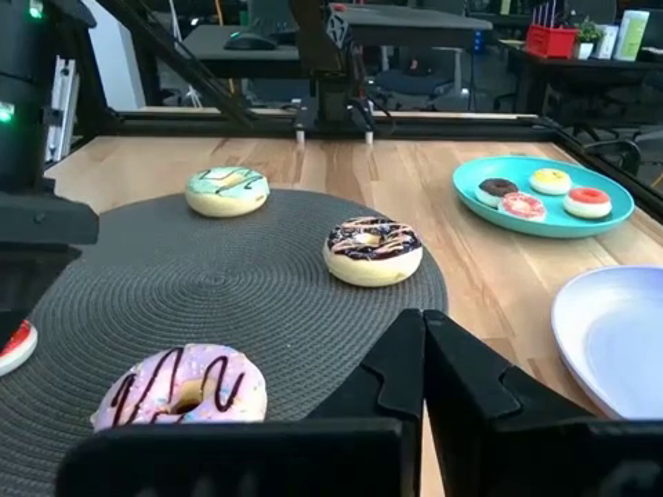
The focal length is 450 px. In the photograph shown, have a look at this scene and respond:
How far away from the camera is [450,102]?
3103mm

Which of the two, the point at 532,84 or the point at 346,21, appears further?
the point at 532,84

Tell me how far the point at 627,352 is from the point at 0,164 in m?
0.405

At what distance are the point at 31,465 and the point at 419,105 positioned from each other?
309.6 centimetres

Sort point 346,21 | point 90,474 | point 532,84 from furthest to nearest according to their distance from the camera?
point 532,84, point 346,21, point 90,474

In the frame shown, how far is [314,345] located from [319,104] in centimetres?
50.2

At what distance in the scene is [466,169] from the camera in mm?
552

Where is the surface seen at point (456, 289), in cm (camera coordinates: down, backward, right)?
(3.5, -37.0, 10.7)

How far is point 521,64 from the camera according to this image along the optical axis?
8.584 ft

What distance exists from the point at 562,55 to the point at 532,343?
2.466 metres

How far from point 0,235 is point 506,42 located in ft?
9.650

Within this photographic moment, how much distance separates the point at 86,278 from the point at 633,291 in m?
0.457

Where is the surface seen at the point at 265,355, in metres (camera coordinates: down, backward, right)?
(0.073, -0.310, -0.043)

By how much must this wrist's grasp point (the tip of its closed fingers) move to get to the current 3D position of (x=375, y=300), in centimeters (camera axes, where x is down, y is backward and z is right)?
(2.2, -25.2, 1.3)

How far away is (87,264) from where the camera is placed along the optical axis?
41.5 centimetres

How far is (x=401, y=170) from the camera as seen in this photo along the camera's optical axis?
0.620m

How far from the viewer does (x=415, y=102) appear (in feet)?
9.972

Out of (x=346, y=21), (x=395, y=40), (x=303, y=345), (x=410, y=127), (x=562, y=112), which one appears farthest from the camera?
(x=562, y=112)

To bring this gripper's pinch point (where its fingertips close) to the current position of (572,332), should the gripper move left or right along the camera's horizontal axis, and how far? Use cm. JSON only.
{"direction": "right", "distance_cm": 15.4}

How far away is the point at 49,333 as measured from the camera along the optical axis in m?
0.338

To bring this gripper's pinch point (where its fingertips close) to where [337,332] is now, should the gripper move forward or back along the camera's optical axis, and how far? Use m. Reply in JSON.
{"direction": "forward", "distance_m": 0.221}

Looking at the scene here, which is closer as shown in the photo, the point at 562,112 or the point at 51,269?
the point at 51,269

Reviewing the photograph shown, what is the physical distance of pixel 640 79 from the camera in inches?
93.59

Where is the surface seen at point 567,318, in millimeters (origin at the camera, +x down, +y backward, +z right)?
(52, -316, 177)

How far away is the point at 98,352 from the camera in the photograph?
318mm

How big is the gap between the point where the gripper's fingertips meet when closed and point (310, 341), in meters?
0.221

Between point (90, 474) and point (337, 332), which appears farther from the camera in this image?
point (337, 332)
